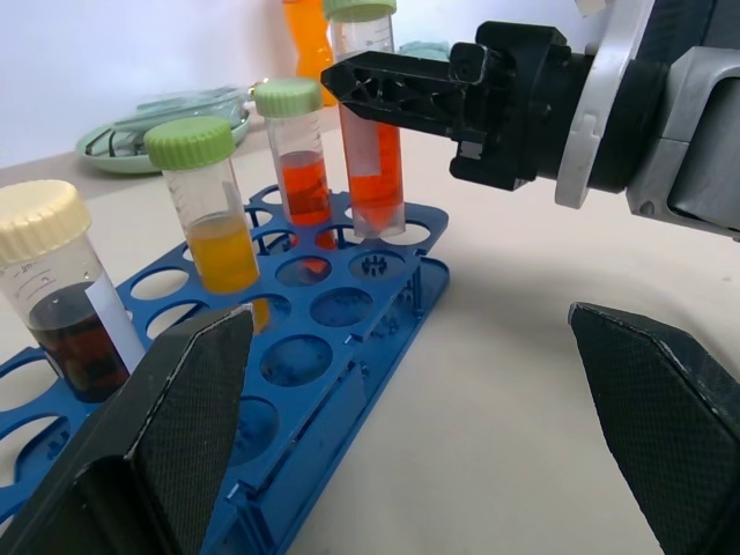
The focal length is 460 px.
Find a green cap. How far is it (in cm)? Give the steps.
Position in the image: (189, 143)
Edge pixels: (148, 151), (231, 135)
Size in the image = sqrt((231 - 148)^2 + (151 - 135)^2) = 85 px
Actual size ≈ 3.2 cm
Distance from the camera = focal length * actual size / size in the image = 460 * 3.2 / 85 = 17.3 cm
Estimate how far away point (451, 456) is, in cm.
18.5
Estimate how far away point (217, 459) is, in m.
0.079
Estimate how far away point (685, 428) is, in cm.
6.5
